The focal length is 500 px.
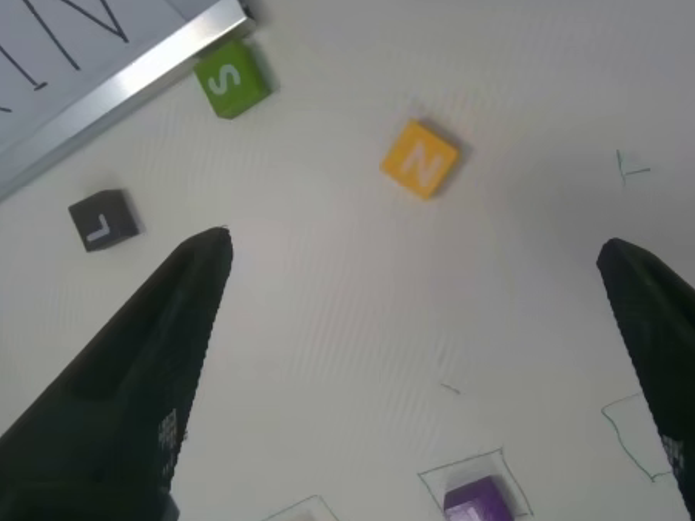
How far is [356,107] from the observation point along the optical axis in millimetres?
268

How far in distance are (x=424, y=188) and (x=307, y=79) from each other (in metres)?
0.089

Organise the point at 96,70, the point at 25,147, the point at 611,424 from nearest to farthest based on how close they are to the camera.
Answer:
the point at 611,424 < the point at 96,70 < the point at 25,147

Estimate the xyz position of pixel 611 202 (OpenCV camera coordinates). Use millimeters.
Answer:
(131, -29, 240)

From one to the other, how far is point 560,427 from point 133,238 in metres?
0.277

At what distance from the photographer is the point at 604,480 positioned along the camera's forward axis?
0.263 m

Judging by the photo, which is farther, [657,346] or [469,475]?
[469,475]

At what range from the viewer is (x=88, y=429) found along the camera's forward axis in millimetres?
72

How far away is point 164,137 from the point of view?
302mm

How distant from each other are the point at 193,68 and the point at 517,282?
21.3 cm

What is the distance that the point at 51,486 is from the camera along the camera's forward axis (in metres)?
0.064

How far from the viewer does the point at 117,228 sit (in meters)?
0.304

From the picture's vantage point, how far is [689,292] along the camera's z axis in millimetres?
94

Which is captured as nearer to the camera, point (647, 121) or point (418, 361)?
point (647, 121)

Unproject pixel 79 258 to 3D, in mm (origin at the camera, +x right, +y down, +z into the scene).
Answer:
(-173, -1, 333)

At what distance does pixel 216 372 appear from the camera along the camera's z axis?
319 millimetres

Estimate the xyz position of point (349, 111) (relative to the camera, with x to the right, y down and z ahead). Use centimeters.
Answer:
(0.1, -7.9, 26.9)

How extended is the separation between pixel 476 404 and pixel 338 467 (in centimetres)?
9.6

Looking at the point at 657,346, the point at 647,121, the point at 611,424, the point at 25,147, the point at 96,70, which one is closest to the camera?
the point at 657,346

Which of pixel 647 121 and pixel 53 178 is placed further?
pixel 53 178

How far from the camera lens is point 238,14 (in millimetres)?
260

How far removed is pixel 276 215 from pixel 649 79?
201 mm
